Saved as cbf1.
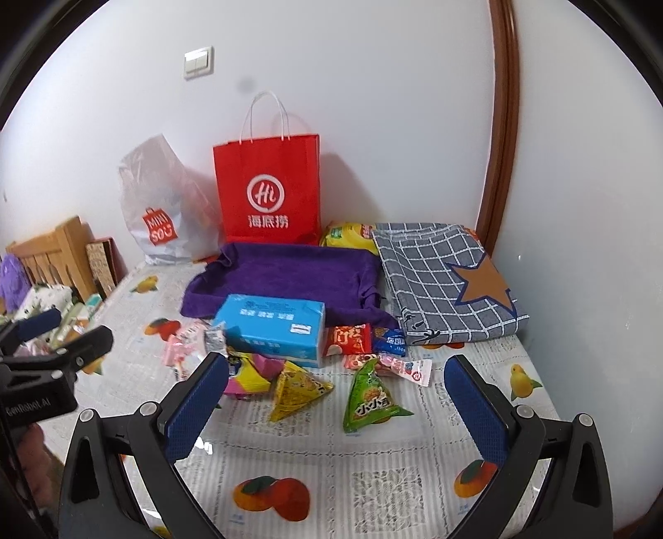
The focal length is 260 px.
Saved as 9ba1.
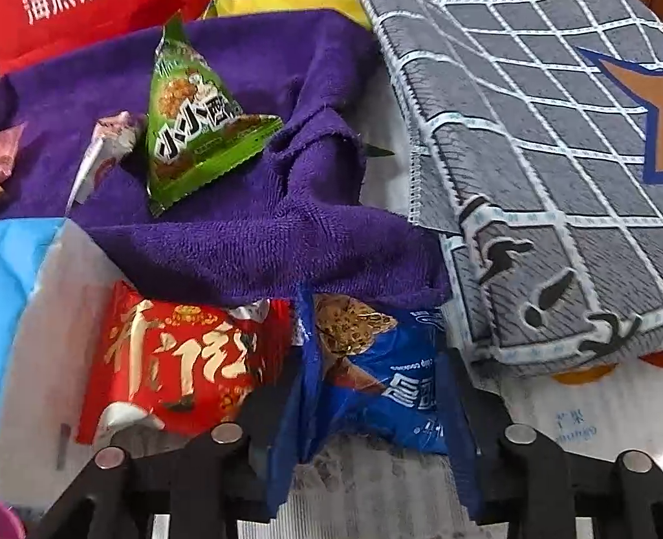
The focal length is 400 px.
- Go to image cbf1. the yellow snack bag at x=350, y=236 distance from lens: 59.3 centimeters
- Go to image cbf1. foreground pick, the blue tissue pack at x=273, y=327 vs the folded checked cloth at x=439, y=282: the blue tissue pack
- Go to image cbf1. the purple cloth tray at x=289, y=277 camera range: 51.9 centimeters
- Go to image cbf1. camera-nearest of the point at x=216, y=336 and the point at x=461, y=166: the point at x=216, y=336
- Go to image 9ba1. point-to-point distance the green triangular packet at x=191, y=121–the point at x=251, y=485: 14.7 centimeters
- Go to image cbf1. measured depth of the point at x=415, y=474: 21.6 centimeters
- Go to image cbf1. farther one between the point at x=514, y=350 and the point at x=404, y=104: the point at x=404, y=104
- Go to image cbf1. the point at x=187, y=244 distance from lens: 53.1 centimeters
